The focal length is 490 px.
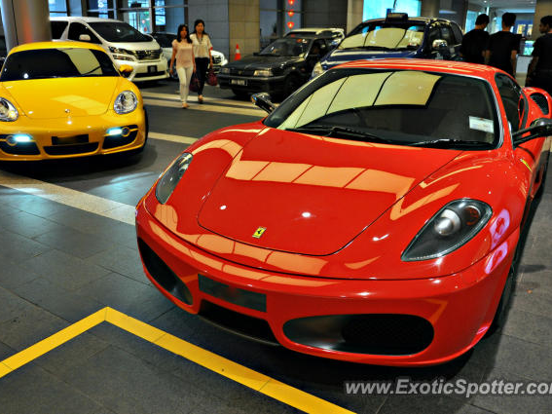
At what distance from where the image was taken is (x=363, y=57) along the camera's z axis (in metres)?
8.80

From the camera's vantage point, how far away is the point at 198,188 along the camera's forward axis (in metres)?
2.40

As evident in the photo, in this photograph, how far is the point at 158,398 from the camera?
2.04 metres

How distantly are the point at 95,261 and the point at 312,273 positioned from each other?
76.7 inches

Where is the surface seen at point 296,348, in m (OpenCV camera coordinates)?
(0.08, 0.55, 1.94)

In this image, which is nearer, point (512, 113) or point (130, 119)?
point (512, 113)

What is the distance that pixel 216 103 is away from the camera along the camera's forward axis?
1075cm

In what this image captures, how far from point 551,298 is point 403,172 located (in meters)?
1.33

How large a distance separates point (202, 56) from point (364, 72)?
7703 mm

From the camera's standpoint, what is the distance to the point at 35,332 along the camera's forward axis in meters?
2.48

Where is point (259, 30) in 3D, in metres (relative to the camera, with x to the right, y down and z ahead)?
(-0.65, -6.86, 19.23)

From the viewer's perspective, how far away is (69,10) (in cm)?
2433

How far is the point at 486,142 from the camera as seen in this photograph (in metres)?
2.66

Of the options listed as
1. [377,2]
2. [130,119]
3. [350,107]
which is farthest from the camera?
[377,2]

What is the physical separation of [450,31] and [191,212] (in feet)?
30.8

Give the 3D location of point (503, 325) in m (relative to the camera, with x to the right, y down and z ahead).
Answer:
(1.19, 0.62, 2.59)

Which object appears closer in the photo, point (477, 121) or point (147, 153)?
point (477, 121)

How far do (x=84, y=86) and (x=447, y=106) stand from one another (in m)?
4.14

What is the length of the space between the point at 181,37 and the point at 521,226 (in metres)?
8.44

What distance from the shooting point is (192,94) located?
492 inches

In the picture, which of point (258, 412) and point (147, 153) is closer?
point (258, 412)

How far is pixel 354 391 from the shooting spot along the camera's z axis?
2117 millimetres

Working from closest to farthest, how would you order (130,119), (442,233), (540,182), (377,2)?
1. (442,233)
2. (540,182)
3. (130,119)
4. (377,2)
